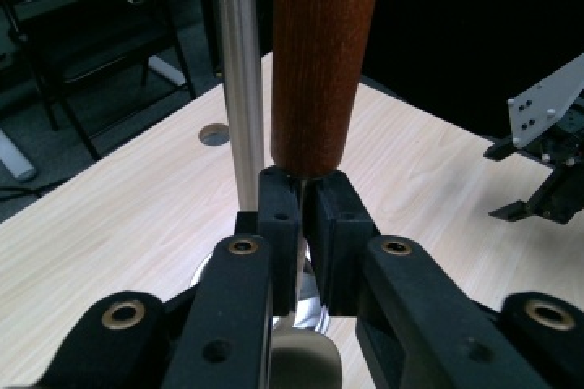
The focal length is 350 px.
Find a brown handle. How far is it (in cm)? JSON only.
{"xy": [320, 26], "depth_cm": 7.1}
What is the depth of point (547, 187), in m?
0.329
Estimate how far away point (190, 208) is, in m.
0.436
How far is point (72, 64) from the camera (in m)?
1.018
